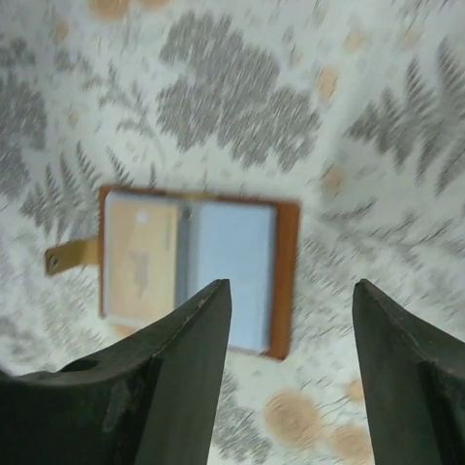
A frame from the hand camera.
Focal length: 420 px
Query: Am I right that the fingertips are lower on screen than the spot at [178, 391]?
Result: No.
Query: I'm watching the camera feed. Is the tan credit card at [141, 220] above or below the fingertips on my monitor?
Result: Above.
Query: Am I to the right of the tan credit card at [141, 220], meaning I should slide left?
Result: Yes.
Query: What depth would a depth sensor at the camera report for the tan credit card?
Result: About 28.8cm.
